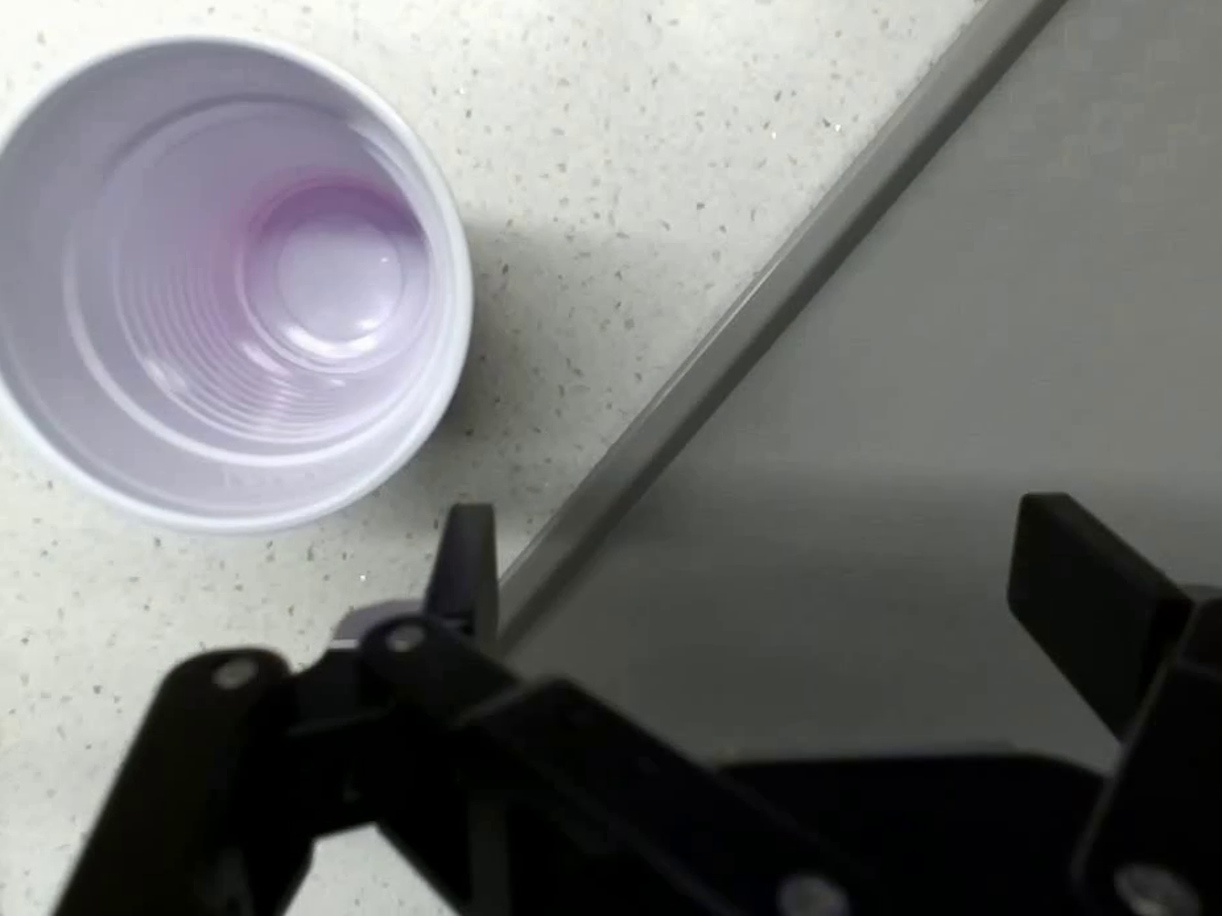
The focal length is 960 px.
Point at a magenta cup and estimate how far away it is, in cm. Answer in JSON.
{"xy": [215, 271], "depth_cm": 26.8}
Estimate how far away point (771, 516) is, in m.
0.308
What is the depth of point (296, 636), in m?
0.311
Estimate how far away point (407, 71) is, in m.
0.282
